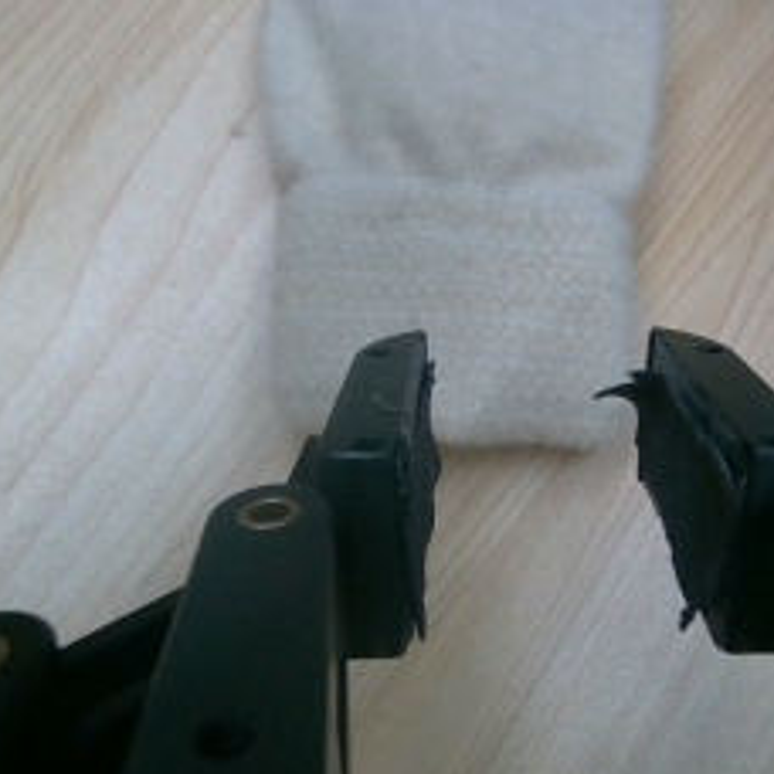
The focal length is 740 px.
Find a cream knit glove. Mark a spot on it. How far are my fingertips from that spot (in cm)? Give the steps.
Where the fingertips would meet: pixel (521, 375), depth ≈ 10.8 cm
Cream knit glove: pixel (459, 110), depth ≈ 16.2 cm
Forward = object depth − fingertip depth = 16.2 − 10.8 = 5.4 cm
Right of the fingertips ≈ -1.1 cm
Down from the fingertips ≈ -6.1 cm
Distance = √(forward² + right² + down²) = √(5.4² + (-1.1)² + (-6.1)²) = 8.2 cm
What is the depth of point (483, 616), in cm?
14.8
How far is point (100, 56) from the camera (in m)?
0.173
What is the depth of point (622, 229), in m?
0.154
